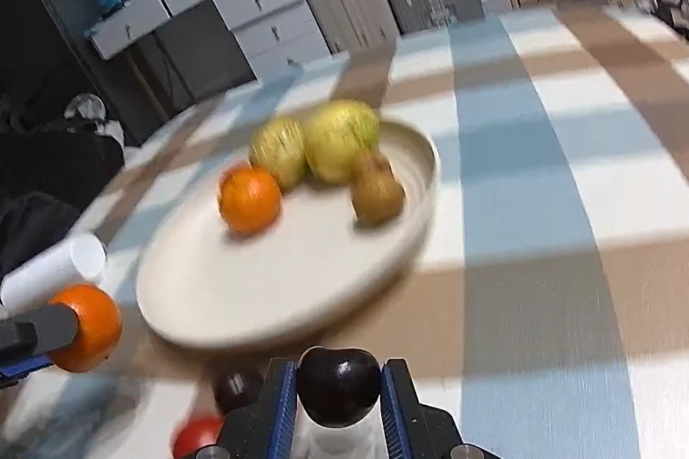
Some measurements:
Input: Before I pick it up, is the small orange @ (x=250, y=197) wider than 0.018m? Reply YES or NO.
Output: YES.
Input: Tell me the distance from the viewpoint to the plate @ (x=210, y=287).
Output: 0.265m.
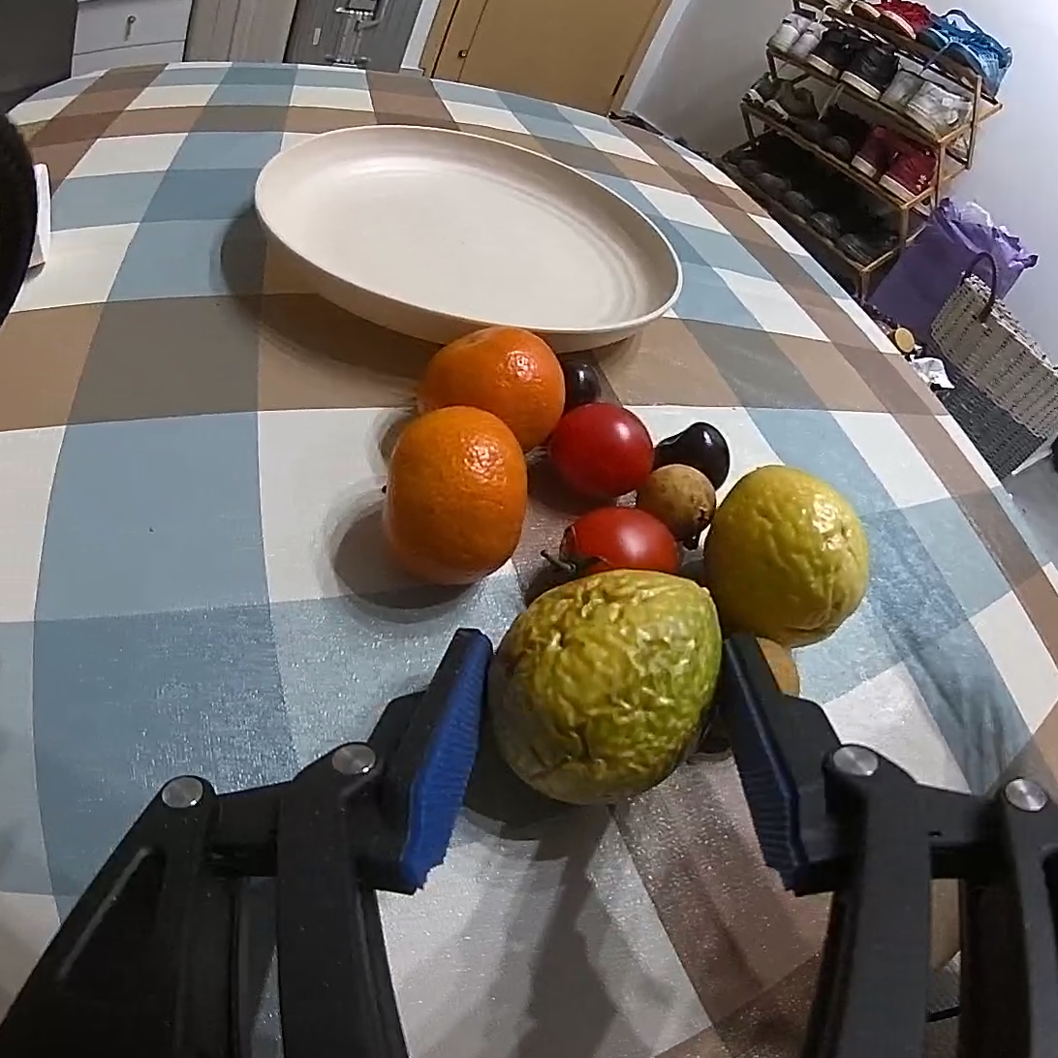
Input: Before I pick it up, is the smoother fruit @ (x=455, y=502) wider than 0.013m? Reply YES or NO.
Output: YES.
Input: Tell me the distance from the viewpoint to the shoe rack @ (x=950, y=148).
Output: 1.223m.
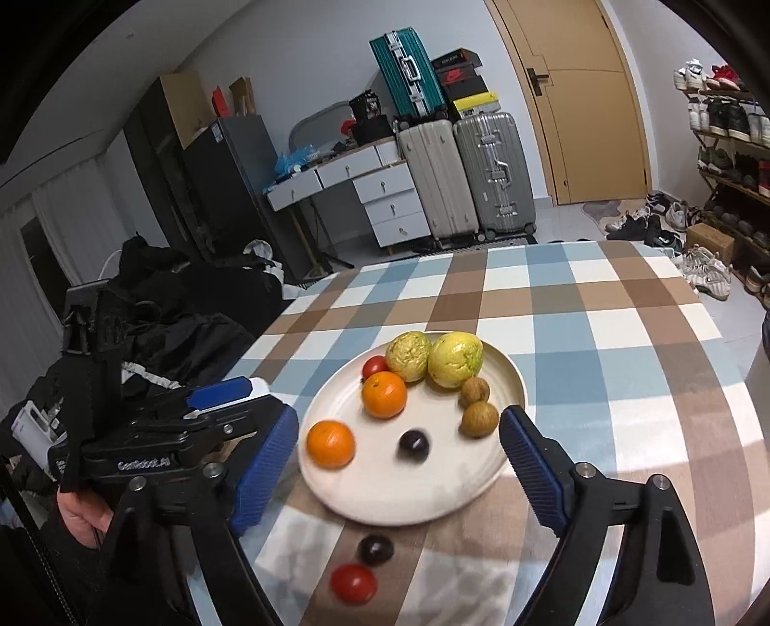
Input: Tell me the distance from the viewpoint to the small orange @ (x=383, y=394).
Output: 0.251m.
